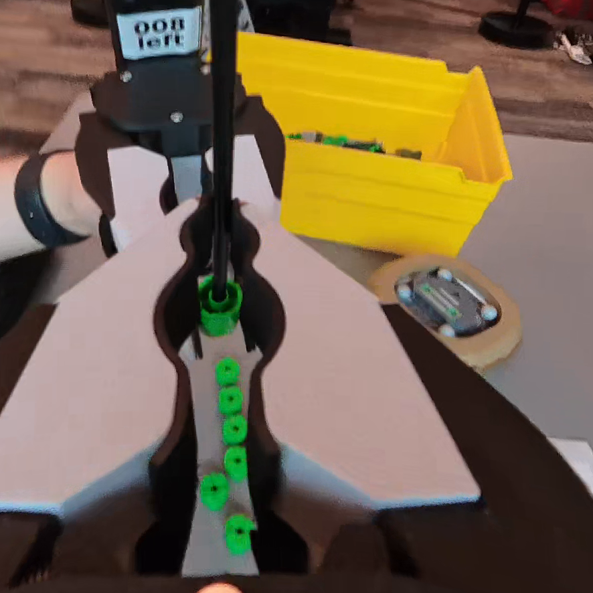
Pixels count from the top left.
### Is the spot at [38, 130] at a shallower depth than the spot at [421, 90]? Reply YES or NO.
NO.

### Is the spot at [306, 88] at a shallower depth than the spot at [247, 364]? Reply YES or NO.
NO.

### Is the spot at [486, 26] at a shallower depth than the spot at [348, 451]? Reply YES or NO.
NO.

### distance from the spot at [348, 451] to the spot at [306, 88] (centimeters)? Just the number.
56.8

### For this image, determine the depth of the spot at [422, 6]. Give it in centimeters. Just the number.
331.3

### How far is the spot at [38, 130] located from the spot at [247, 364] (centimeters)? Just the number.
180.2

